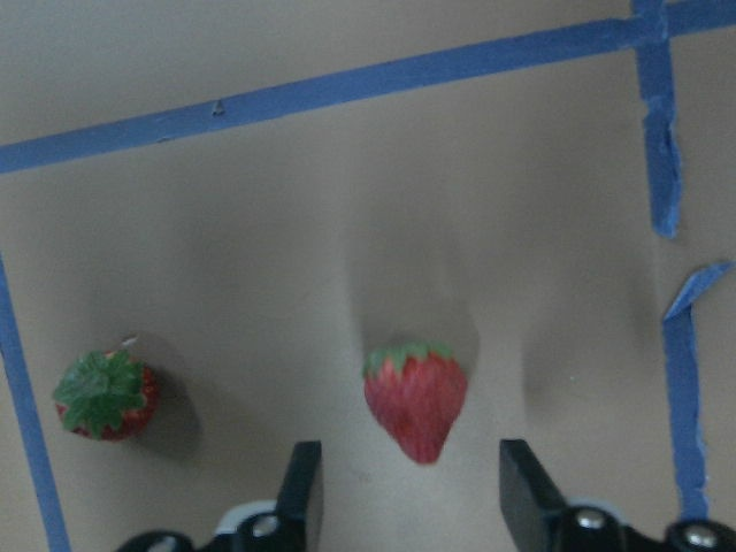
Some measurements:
Prompt: Where do I need to move, side to side and up and down, to be pointing at the small red strawberry at <415, 384>?
Response: 0.2 centimetres right / 2.4 centimetres up

Prompt: distance camera the small red strawberry at <415, 384>
Response: 16.6 centimetres

